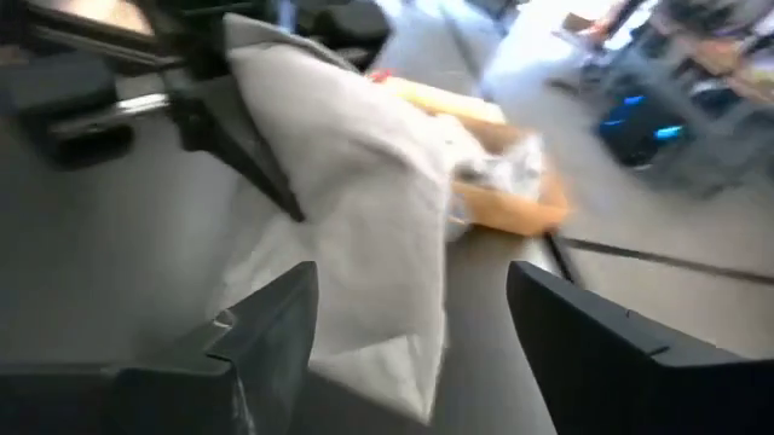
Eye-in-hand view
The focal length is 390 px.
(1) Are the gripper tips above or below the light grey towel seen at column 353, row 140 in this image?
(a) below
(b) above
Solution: (a)
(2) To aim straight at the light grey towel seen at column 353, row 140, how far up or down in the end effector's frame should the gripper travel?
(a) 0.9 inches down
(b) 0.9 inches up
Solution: (b)
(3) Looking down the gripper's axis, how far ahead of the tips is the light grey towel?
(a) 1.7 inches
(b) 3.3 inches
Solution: (b)
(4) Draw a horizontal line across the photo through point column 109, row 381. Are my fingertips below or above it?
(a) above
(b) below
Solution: (a)
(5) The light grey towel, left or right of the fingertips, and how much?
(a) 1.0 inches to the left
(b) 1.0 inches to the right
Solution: (a)
